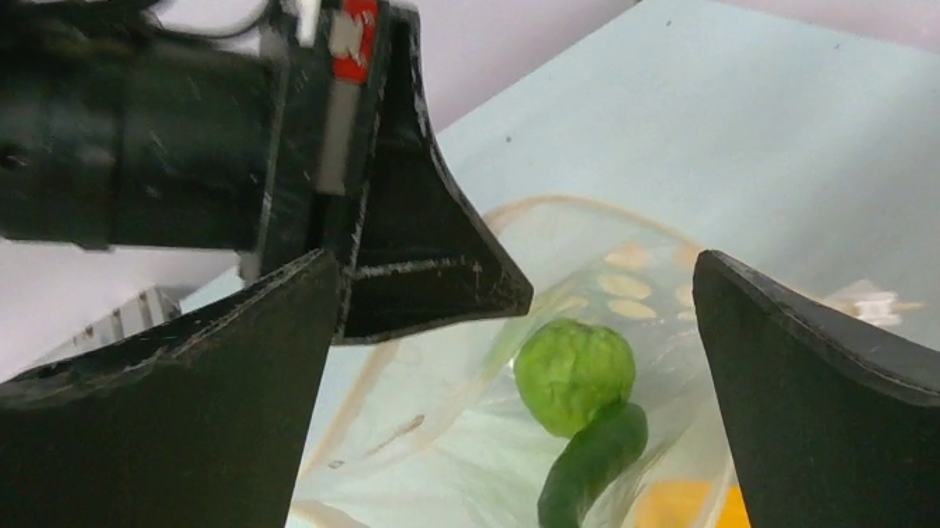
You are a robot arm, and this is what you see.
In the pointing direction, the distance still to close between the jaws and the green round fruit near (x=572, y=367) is 6.4 cm.
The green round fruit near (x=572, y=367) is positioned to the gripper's right.
